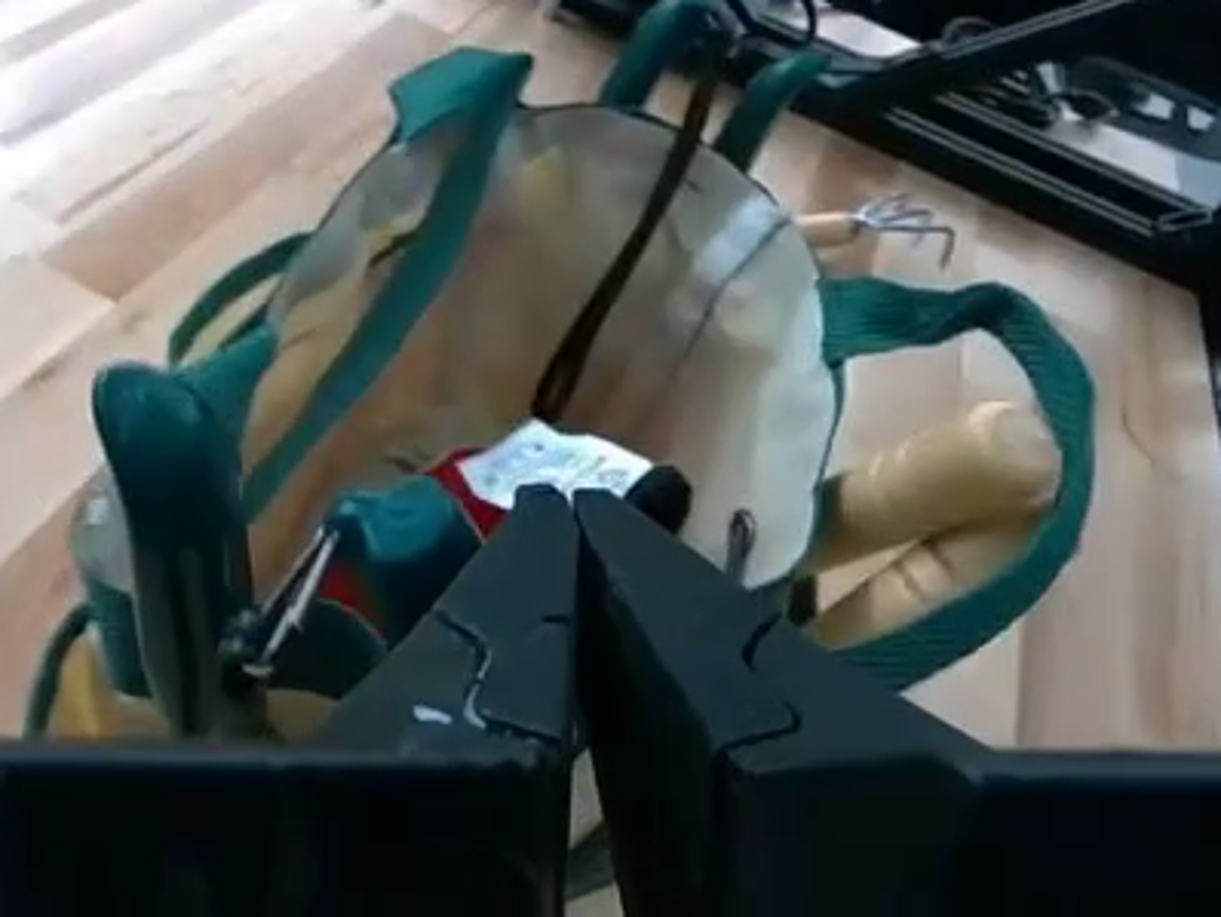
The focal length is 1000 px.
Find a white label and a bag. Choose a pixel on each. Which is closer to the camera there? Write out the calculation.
White label: at (569, 461), depth ≈ 21.5 cm
Bag: at (556, 268), depth ≈ 29.1 cm
Compare the depths: 21.5 < 29.1
Answer: white label
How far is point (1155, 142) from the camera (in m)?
0.73
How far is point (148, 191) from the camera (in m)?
0.44
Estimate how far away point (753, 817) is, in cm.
5.3
